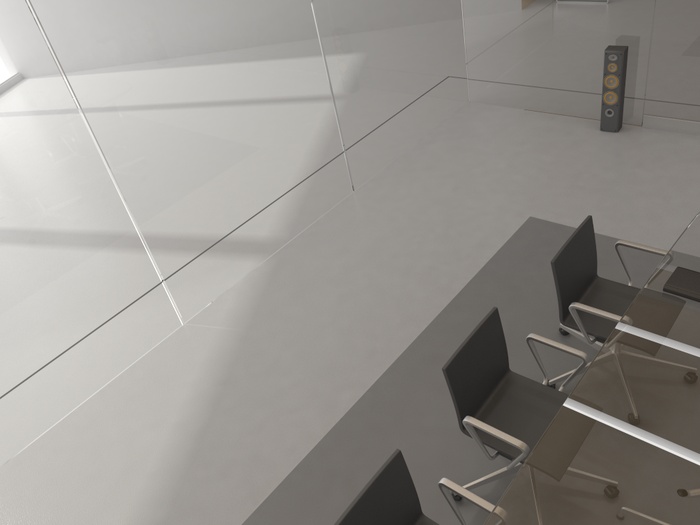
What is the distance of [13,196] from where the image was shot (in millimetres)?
3245

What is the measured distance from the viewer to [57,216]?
11.3 feet

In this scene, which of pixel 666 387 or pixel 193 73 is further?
pixel 193 73

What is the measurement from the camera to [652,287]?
2.75 metres

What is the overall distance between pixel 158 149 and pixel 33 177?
765mm

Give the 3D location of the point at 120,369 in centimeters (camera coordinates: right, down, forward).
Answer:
(-150, 70, 405)

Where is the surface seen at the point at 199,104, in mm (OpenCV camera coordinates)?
(-961, -1003, 3934)

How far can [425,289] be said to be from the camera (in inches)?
163

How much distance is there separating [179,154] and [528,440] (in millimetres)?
2680

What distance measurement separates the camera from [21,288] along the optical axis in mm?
3413

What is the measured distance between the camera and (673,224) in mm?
4187

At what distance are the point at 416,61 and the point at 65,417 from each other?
13.1 feet

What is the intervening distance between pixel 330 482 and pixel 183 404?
3.73 ft

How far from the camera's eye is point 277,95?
4396 millimetres

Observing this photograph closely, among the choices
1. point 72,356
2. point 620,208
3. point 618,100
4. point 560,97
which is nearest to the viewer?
point 72,356

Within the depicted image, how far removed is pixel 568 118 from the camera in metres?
5.64

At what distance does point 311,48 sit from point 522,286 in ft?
7.46

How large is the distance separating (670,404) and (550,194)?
107 inches

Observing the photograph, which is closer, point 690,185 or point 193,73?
point 193,73

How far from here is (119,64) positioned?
137 inches

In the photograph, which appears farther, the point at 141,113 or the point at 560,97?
the point at 560,97

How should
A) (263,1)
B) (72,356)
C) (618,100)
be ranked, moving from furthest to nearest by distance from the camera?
(618,100), (263,1), (72,356)

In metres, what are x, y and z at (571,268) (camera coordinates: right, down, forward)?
(1.09, 0.03, 3.04)
